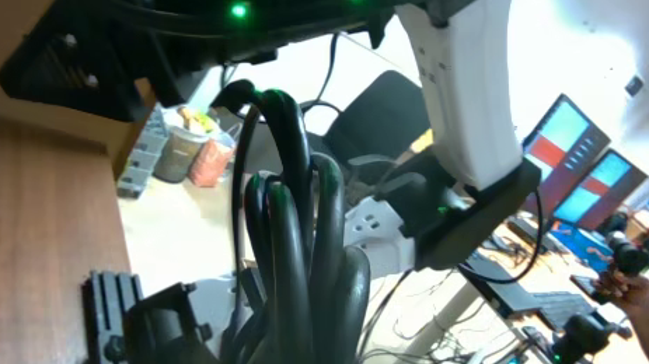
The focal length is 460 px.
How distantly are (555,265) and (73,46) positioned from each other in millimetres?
1769

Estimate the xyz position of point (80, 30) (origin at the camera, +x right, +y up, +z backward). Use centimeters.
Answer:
(-11.6, 7.2, -21.6)

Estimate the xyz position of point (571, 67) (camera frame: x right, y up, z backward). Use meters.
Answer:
(1.905, 0.880, -3.586)

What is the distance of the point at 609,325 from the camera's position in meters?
0.97

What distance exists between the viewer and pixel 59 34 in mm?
224

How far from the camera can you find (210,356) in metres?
0.36

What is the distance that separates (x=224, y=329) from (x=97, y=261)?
0.32 metres

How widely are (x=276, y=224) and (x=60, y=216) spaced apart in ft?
2.13

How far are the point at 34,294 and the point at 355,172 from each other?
6.306ft

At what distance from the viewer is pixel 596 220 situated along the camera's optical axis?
1.90 m

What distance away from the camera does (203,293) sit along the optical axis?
0.38 metres

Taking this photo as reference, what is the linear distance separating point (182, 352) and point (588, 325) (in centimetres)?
91.6

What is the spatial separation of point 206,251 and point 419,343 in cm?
114.3

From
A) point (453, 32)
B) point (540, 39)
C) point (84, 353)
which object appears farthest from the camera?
point (540, 39)

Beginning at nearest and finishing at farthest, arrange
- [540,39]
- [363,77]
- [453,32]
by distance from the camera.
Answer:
1. [453,32]
2. [363,77]
3. [540,39]

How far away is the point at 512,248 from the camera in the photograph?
1559 mm

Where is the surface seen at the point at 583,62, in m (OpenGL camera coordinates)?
(1.995, 0.920, -3.575)

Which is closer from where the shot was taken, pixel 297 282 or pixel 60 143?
pixel 297 282

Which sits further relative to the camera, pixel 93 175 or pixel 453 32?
pixel 93 175

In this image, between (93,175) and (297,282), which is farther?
(93,175)

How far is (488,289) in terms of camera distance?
1.13 metres

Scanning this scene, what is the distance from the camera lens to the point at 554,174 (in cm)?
149.9

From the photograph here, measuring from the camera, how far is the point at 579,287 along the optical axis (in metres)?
1.56
